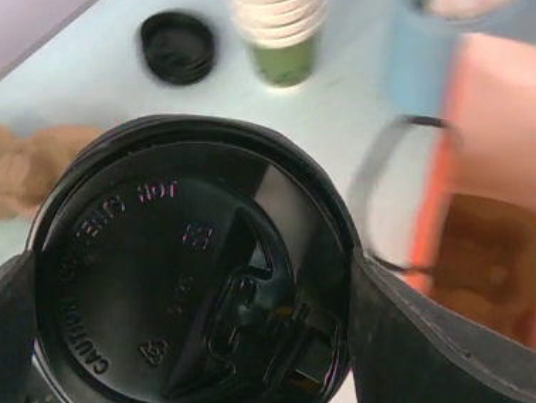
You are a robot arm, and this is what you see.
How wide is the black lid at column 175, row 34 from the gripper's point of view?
roughly 3.4 inches
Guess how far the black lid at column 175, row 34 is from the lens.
Looks like 28.4 inches.
